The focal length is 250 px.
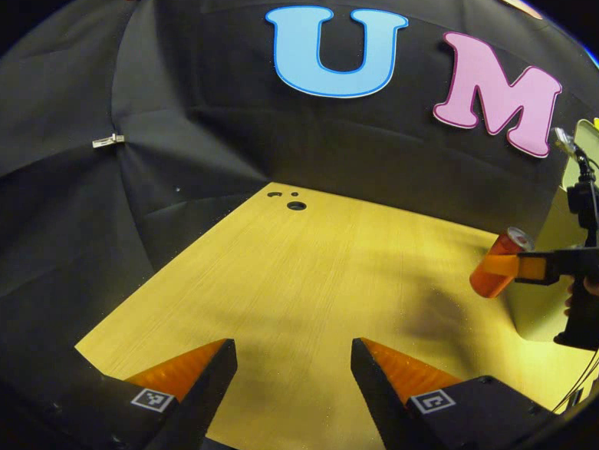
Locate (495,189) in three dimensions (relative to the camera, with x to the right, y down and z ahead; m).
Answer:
(0.539, -0.118, 0.512)

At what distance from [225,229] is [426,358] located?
498 millimetres

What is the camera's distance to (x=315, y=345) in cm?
29.9

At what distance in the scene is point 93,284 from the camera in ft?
1.73

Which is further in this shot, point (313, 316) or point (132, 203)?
point (132, 203)

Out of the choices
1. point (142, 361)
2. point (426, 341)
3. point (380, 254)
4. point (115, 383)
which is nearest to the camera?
point (115, 383)

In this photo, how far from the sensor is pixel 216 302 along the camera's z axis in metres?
0.35

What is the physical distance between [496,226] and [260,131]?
787 mm

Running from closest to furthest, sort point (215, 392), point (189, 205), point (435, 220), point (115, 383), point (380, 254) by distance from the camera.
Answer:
point (115, 383) < point (215, 392) < point (380, 254) < point (435, 220) < point (189, 205)

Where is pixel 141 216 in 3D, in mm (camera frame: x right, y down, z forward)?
(-482, -33, 641)

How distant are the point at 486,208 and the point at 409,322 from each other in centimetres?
49.0

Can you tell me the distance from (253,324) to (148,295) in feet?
0.62

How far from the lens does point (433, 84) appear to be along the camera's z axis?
1.382 feet

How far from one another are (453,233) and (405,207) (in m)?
0.17

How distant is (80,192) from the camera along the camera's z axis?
44.2 centimetres

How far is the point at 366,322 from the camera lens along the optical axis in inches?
13.45

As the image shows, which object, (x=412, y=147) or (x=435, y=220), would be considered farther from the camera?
(x=435, y=220)

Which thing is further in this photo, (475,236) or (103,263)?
(475,236)

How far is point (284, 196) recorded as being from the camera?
743 millimetres

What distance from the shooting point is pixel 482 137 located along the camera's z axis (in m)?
0.45

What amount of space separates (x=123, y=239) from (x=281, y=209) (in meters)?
0.50

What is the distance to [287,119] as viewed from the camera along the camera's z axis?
1.985 feet

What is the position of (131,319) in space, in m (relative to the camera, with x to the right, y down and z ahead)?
(-0.256, 0.162, 0.285)
